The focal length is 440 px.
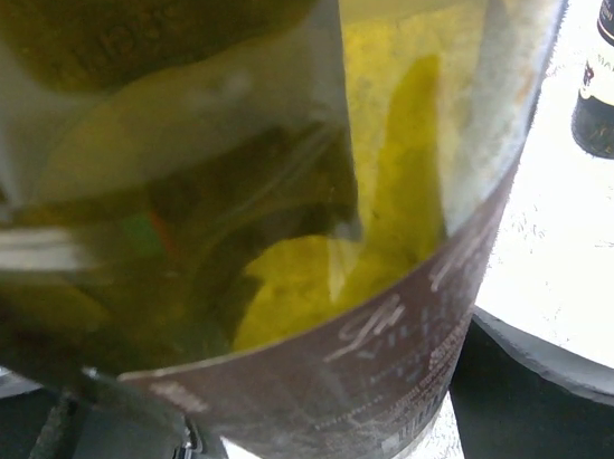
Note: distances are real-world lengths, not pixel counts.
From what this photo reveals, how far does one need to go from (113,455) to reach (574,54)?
1.769ft

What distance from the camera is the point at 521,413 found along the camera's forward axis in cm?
8.2

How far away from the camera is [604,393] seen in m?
0.061

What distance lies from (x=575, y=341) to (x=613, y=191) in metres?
0.141

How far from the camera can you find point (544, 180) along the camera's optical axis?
0.396 m

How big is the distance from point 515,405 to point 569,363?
1.4 centimetres

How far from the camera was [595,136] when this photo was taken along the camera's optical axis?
372 millimetres

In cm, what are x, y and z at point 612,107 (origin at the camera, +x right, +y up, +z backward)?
(24.1, 9.7, -33.8)

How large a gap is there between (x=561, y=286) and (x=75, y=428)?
1.208 ft

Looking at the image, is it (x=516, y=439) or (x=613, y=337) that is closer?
(x=516, y=439)

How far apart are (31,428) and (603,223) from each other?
415mm

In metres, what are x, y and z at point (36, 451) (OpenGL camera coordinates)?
(-0.039, -0.032, -0.063)

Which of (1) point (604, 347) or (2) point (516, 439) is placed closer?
(2) point (516, 439)

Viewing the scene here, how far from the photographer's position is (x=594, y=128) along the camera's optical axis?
0.367 meters

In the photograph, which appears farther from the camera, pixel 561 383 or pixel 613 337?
pixel 613 337

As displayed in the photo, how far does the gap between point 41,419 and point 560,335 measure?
14.12 inches

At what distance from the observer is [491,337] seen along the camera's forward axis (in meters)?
0.098

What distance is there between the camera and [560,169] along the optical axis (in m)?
0.396

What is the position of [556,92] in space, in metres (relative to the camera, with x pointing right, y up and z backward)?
(0.253, 0.140, -0.437)

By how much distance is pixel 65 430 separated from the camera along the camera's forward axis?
6.9 cm

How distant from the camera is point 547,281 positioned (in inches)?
13.83
